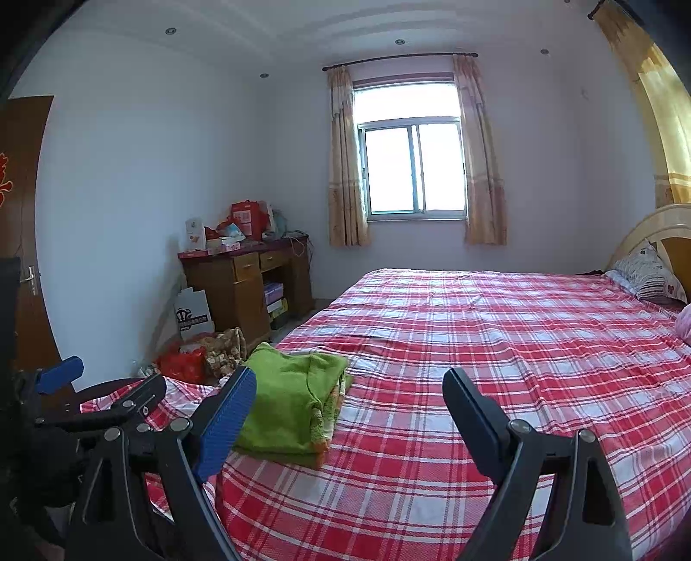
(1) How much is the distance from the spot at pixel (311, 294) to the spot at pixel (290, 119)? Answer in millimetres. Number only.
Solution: 1893
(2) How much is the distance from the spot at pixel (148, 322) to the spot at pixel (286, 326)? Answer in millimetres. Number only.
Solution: 1173
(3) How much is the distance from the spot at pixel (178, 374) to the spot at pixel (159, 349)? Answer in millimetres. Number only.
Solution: 358
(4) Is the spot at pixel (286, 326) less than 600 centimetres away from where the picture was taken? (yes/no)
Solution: yes
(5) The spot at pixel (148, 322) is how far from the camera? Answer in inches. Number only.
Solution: 57.2
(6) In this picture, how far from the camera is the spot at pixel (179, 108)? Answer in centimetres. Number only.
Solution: 139.4
